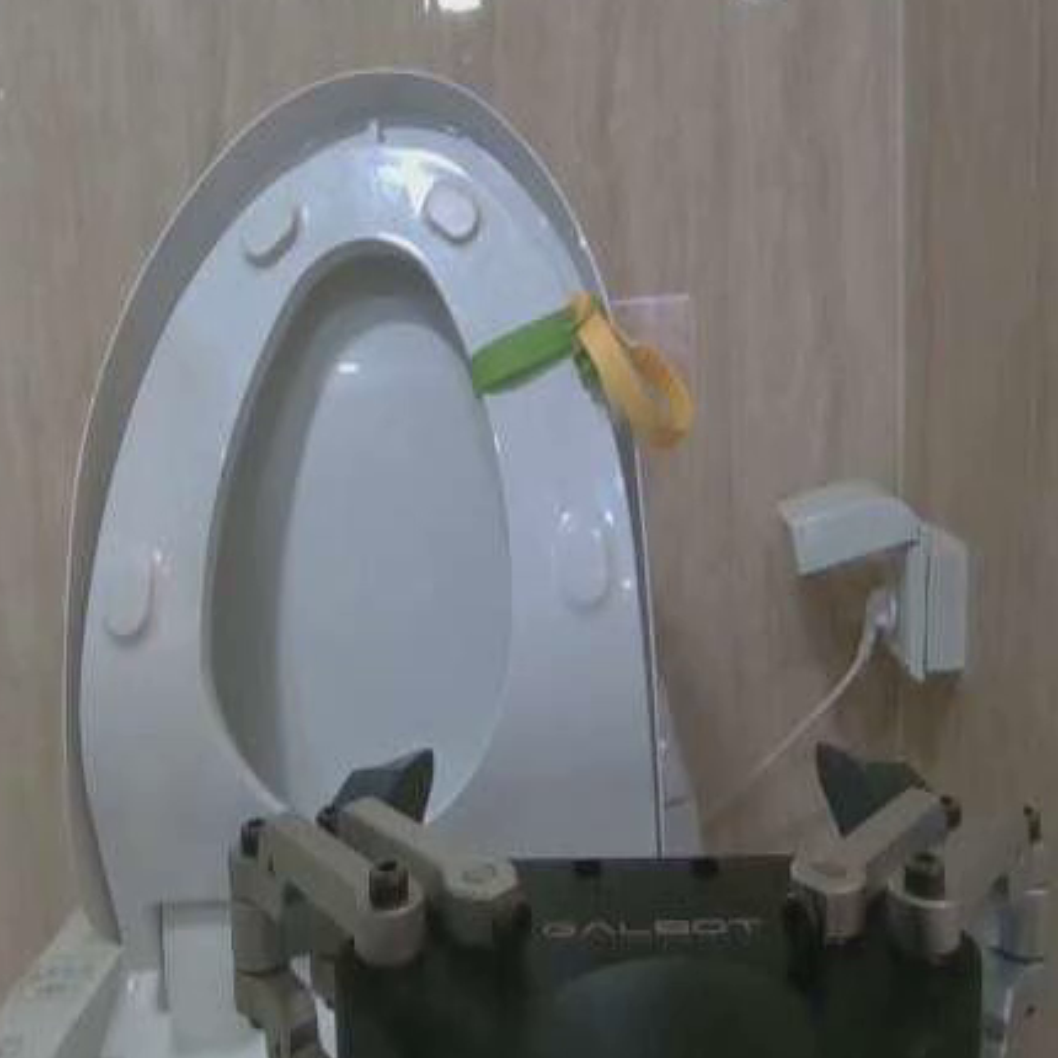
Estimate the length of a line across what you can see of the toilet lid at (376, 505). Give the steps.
Real span ≈ 36.5 cm
Edge pixels: (72, 532), (633, 484)
Span in pixels = √((633 - 72)² + (532 - 484)²) = 563 px
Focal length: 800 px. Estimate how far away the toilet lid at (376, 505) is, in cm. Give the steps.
Distance from the camera = focal length × real span / span in pixels = 800 × 36.5 / 563 = 51.9 cm
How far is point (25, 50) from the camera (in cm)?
80.4
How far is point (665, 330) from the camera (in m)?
0.807
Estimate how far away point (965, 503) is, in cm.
76.2
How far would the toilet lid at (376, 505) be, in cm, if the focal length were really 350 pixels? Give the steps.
Distance from the camera = focal length × real span / span in pixels = 350 × 36.5 / 563 = 22.7 cm
